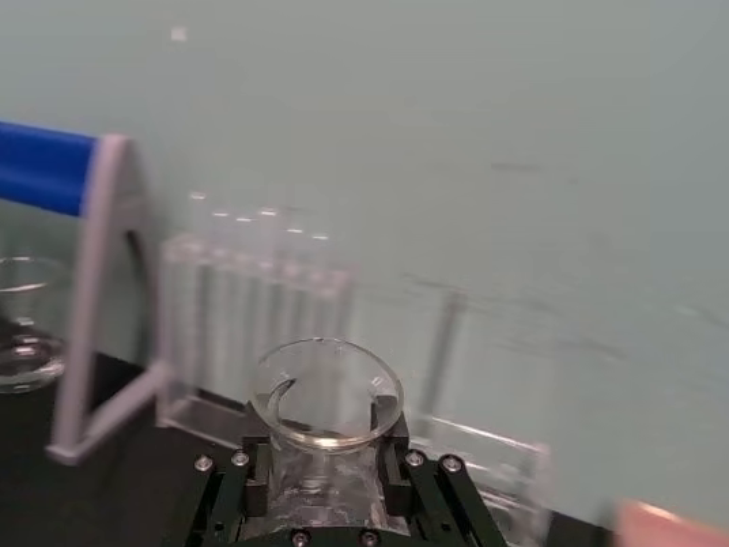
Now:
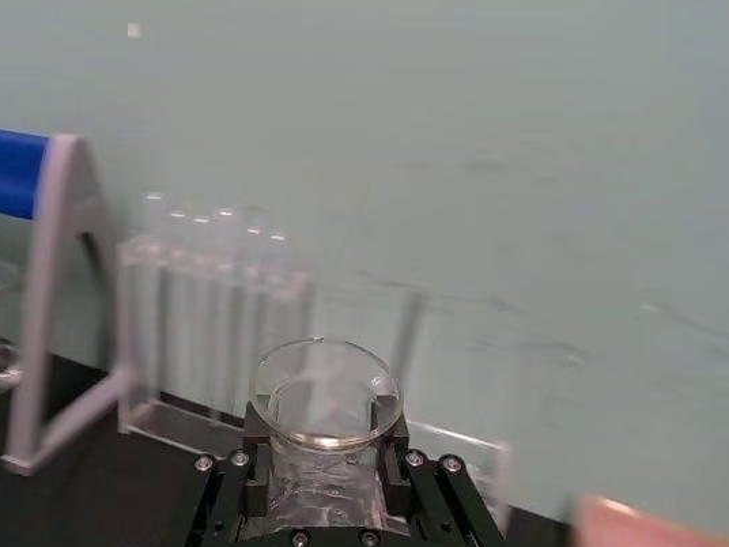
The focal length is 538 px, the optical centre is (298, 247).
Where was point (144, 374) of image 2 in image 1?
[183, 370]
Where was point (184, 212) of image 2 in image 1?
[226, 212]
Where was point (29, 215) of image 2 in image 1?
[76, 213]
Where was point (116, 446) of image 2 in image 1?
[155, 439]
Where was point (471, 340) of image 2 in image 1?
[509, 341]
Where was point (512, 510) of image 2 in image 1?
[552, 514]
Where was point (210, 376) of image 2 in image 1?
[247, 372]
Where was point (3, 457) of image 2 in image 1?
[48, 447]
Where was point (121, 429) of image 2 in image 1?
[159, 423]
